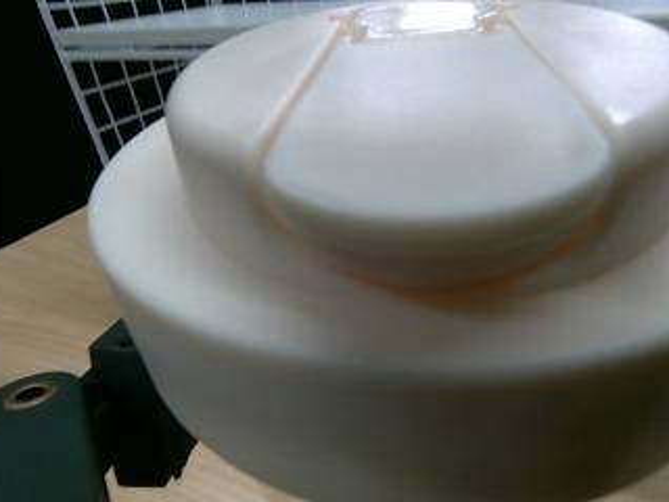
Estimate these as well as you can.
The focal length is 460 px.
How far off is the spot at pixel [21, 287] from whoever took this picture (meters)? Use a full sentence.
The z-distance from the camera to the spot at pixel [21, 287] is 0.431 m.
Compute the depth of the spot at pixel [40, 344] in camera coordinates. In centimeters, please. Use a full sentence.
From where the picture was taken, the spot at pixel [40, 344] is about 35.8 cm away.
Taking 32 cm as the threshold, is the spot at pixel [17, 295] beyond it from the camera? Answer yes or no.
Yes
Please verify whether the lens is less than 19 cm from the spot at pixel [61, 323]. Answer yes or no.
No
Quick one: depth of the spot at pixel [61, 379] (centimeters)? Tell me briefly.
The spot at pixel [61, 379] sits 7.7 cm from the camera.
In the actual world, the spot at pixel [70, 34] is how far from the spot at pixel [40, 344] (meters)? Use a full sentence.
The direct distance between the spot at pixel [70, 34] and the spot at pixel [40, 344] works out to 0.220 m.
